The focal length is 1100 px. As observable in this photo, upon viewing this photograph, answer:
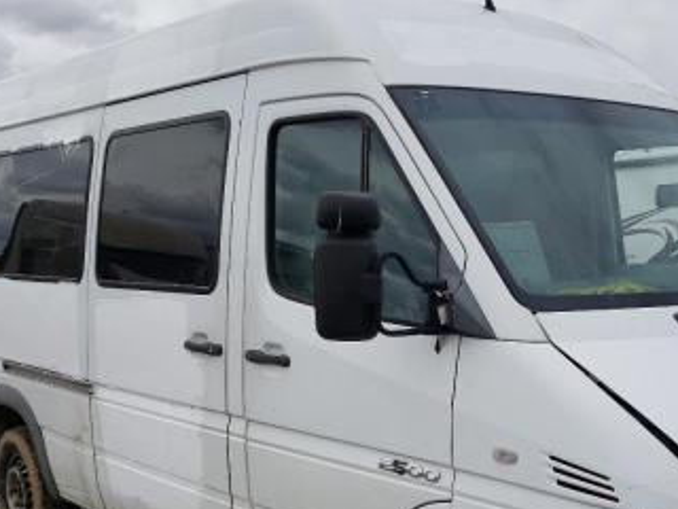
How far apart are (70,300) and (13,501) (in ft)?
5.04

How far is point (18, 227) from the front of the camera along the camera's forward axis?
6081 millimetres

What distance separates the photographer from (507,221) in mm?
3332

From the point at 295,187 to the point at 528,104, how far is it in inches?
33.9

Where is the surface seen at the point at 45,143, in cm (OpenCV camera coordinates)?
(-147, -55, 585)

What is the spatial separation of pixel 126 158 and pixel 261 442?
1657 mm

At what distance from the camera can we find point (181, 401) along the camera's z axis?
4449 millimetres

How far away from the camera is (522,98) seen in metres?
3.76

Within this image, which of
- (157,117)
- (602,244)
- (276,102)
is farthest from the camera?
(157,117)

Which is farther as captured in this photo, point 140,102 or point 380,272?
point 140,102

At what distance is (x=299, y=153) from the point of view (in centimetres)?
394

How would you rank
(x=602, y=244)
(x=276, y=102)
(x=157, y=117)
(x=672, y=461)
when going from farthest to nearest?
(x=157, y=117), (x=276, y=102), (x=602, y=244), (x=672, y=461)

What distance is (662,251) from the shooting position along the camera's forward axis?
3536 mm

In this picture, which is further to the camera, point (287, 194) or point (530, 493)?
point (287, 194)

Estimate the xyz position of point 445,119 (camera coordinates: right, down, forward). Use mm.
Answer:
(343, -427, 3540)

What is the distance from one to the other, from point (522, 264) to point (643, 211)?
2.30ft

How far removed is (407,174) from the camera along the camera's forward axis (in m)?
3.42

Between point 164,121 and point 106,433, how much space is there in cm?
142

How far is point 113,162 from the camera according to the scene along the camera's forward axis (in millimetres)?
5137

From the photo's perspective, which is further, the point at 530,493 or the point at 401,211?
the point at 401,211

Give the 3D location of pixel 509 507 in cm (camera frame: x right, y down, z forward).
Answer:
(47, 70, 299)

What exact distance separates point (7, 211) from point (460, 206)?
3630 millimetres

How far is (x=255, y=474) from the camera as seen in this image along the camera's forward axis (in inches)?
158
